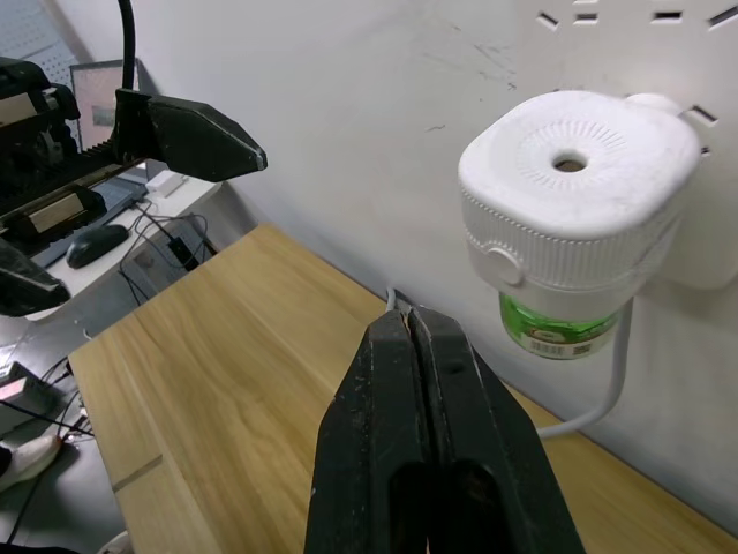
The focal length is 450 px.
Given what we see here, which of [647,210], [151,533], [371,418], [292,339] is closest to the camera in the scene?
[371,418]

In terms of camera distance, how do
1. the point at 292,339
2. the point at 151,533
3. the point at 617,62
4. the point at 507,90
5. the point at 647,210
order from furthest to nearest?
the point at 292,339, the point at 151,533, the point at 507,90, the point at 617,62, the point at 647,210

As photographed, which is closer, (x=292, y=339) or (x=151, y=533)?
(x=151, y=533)

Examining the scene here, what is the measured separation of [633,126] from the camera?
0.12m

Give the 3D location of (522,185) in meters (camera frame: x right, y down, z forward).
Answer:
(0.041, -0.024, 0.119)

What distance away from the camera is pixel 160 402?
438mm

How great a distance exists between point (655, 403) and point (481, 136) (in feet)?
0.69

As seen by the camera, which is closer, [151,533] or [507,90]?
[507,90]

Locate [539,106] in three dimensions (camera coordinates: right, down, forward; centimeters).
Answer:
(5.2, -5.1, 13.6)

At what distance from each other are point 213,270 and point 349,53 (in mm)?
376

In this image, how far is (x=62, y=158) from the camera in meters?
0.18

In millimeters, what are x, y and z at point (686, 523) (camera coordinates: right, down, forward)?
(184, 144, 258)

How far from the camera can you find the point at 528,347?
16.6cm

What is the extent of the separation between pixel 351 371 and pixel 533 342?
0.10m

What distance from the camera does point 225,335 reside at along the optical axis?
1.565 feet

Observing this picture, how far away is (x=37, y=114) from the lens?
162mm

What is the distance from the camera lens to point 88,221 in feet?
0.59

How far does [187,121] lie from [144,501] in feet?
1.10

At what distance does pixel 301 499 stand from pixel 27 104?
0.29m

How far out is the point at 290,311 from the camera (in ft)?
1.55

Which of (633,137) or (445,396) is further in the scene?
(633,137)

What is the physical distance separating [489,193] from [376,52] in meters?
0.17

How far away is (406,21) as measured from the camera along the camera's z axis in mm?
225
